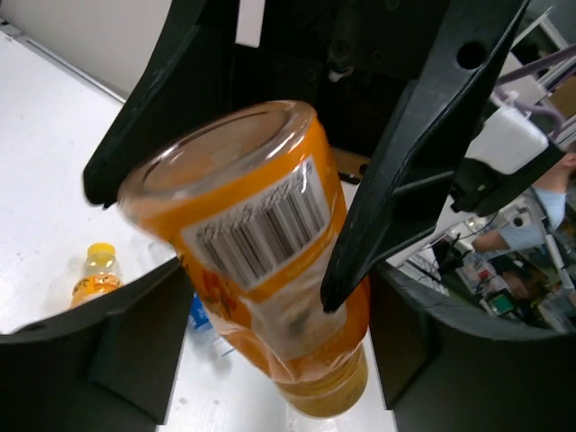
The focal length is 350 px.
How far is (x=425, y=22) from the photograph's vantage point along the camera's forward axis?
0.12 meters

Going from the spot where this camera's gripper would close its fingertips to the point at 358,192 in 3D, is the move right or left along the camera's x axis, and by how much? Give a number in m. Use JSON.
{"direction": "right", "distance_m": 0.023}

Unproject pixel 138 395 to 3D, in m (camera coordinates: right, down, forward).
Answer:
(-0.042, 0.048, 0.096)

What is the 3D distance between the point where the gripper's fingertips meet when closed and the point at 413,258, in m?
1.08

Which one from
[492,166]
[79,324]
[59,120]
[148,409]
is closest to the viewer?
[79,324]

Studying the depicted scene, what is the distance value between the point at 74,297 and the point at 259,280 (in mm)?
381

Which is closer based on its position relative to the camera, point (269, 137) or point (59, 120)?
point (269, 137)

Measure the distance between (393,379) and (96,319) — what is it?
8.1 cm

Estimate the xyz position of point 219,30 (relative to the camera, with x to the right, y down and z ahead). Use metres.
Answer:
(-0.027, -0.072, 0.131)

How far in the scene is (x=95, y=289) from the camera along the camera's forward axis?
38.1cm

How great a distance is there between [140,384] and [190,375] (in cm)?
39.0

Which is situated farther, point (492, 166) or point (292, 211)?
point (492, 166)

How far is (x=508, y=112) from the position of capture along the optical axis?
0.33 meters

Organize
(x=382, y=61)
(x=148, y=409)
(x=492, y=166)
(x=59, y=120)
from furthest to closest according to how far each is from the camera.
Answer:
(x=59, y=120)
(x=492, y=166)
(x=382, y=61)
(x=148, y=409)

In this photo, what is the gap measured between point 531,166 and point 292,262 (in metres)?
0.43

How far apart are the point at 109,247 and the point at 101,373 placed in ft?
1.36

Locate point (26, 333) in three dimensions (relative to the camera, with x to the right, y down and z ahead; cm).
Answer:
(-5.2, 2.2, 6.8)

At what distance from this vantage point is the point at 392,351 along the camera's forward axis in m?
0.10

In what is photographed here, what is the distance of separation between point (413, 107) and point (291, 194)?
0.144ft

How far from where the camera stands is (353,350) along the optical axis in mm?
113

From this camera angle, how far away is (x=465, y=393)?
0.203 feet

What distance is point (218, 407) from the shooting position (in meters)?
0.44

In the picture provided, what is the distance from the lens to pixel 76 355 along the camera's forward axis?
0.07m

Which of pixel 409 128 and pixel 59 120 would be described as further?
pixel 59 120

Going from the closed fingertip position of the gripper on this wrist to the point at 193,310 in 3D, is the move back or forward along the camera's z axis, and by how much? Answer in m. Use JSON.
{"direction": "forward", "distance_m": 0.316}

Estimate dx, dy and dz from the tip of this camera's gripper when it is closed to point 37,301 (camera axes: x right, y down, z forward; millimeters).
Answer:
(-275, 73, 237)

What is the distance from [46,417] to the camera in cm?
6.4
